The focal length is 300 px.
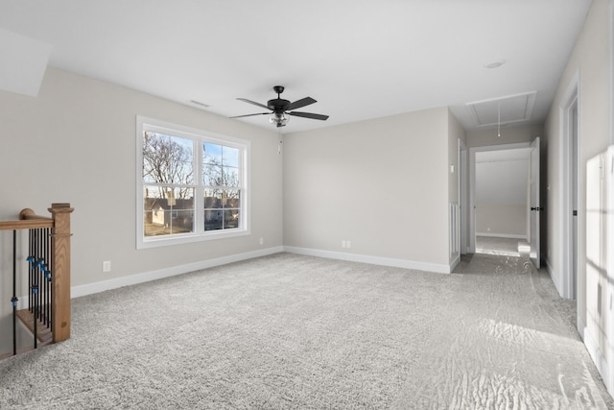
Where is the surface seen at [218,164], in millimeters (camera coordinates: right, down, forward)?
(-1524, -692, 5184)

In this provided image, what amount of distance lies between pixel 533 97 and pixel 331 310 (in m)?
3.97

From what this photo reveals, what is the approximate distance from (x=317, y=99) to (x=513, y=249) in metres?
5.68

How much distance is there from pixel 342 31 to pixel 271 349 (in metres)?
2.61

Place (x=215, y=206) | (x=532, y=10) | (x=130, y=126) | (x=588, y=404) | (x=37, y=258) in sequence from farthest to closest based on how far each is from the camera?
(x=215, y=206) → (x=130, y=126) → (x=37, y=258) → (x=532, y=10) → (x=588, y=404)

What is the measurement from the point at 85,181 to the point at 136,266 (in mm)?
1215

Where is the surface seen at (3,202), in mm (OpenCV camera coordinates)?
(-2906, -28, 2889)

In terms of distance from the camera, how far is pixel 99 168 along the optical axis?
3590mm

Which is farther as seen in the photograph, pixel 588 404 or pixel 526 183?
pixel 526 183

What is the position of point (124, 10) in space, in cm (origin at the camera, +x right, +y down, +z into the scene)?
(-138, -147, 228)

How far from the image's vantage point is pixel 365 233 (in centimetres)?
533

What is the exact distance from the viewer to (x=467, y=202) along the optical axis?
6312mm

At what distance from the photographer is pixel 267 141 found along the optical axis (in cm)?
602

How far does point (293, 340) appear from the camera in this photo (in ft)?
7.71

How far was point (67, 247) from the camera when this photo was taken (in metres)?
2.41

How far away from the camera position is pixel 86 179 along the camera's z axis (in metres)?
3.48

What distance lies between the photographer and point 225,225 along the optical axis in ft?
17.5

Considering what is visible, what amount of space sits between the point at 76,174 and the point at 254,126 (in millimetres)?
3049

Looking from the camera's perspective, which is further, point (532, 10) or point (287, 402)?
point (532, 10)

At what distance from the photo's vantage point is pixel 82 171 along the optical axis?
3.44 m

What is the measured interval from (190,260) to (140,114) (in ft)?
7.13

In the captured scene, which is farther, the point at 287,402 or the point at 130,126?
the point at 130,126

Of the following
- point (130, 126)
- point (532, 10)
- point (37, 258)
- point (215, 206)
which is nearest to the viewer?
point (532, 10)
